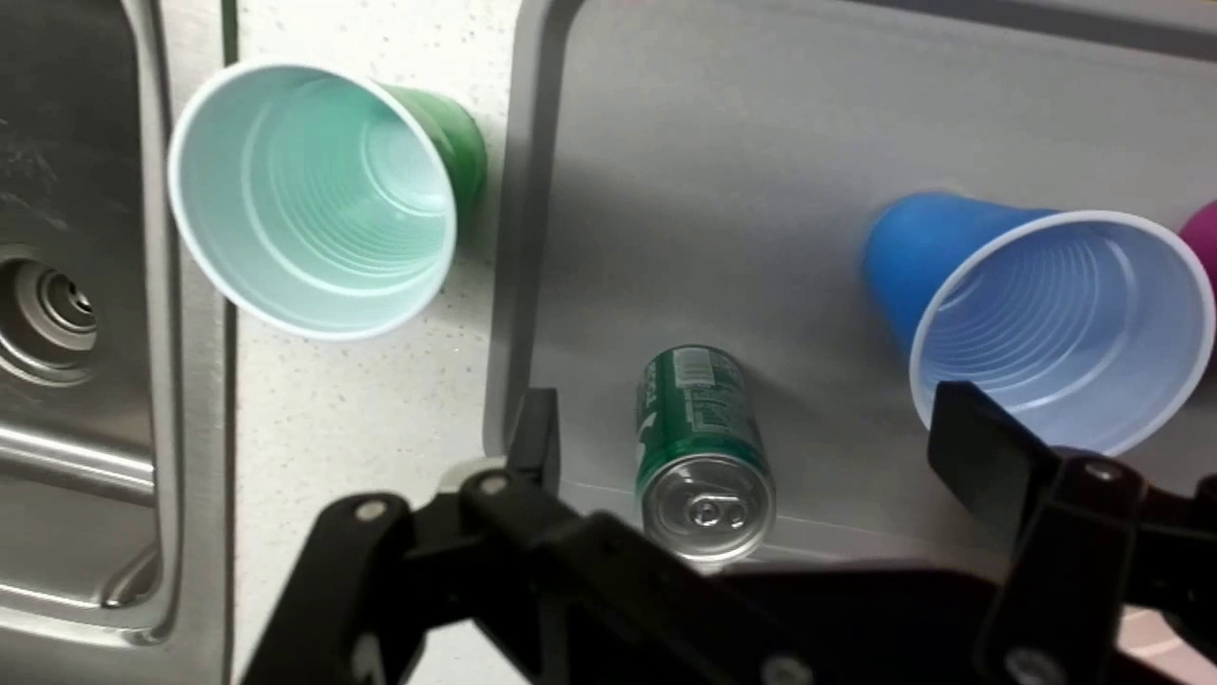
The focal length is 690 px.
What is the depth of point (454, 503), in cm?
11.6
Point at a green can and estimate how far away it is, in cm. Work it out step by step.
Location: (707, 505)
Opposite edges: (639, 467), (760, 442)
Size in pixels = sqrt((760 - 639)^2 + (467 - 442)^2) = 124 px
Actual size ≈ 4.9 cm
Distance from the camera = focal length * actual size / size in pixels = 690 * 4.9 / 124 = 27.3 cm
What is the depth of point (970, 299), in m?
0.329
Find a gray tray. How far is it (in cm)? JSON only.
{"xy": [728, 122], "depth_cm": 31.4}
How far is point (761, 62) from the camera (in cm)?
30.3
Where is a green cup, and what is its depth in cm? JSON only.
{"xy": [327, 163], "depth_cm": 29.6}
